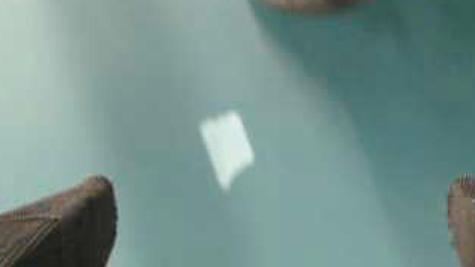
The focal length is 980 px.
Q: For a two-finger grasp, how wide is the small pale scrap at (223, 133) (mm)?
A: around 12 mm
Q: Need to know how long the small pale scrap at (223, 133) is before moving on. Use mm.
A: around 17 mm
